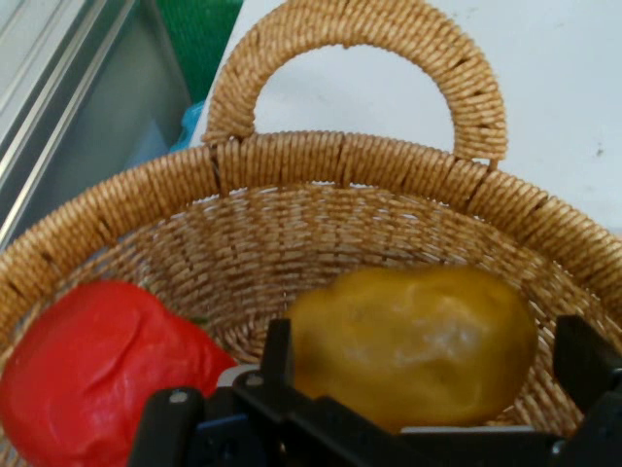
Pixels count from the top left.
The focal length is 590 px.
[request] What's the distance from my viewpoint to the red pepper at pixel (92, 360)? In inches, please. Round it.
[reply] 7 in
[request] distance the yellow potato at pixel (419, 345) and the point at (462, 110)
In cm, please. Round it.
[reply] 8 cm
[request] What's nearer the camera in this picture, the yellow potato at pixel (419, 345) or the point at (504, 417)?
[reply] The yellow potato at pixel (419, 345)
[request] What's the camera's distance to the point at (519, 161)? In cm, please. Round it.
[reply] 32 cm
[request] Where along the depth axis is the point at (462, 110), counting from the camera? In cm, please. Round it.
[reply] 20 cm
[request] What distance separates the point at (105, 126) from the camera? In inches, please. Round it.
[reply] 21 in
